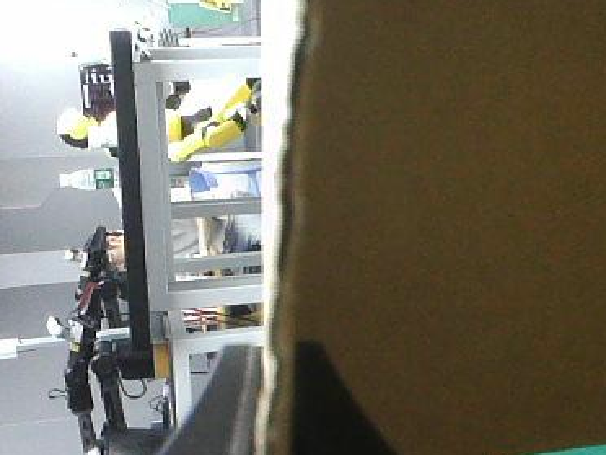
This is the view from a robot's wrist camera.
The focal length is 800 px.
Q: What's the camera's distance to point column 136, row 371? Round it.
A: ~7 ft
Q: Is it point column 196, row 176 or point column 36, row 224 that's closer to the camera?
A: point column 196, row 176
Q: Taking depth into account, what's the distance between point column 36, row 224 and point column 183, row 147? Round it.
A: ~8 ft
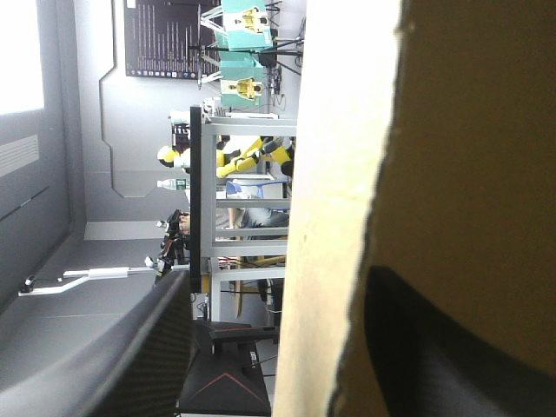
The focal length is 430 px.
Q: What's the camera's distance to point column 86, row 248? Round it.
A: ~18 ft
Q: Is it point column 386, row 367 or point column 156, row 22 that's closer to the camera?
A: point column 386, row 367
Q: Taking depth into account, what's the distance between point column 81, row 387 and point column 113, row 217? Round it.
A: ~19 ft
